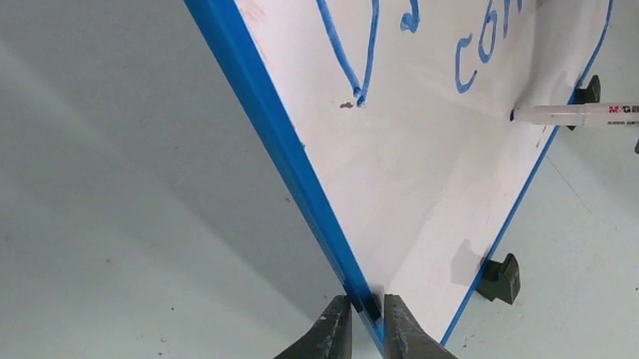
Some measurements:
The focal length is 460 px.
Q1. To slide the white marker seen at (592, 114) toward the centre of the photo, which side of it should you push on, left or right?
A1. right

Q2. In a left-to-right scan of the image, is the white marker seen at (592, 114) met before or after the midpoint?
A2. after

